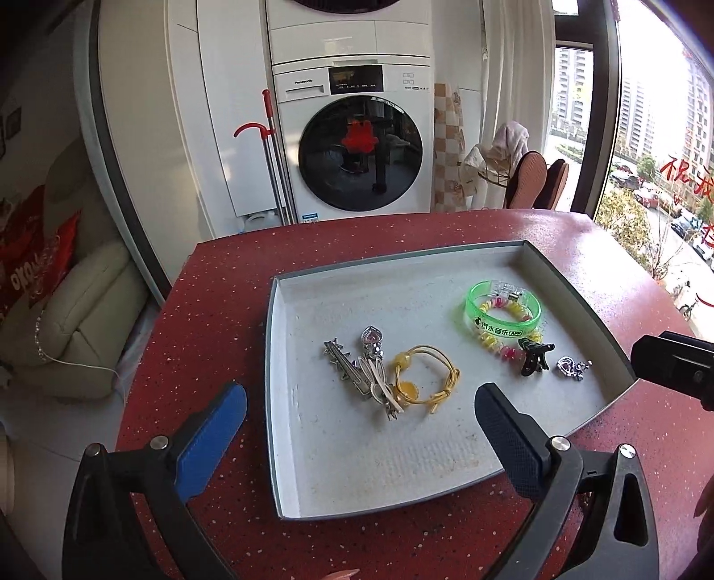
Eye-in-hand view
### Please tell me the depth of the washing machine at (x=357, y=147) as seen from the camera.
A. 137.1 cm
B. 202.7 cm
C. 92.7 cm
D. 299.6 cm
C

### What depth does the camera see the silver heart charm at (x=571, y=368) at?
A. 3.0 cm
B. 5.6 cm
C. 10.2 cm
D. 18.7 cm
D

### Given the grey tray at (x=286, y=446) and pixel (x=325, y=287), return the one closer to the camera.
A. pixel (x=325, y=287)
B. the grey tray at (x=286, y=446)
B

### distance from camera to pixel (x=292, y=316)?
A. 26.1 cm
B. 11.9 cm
A

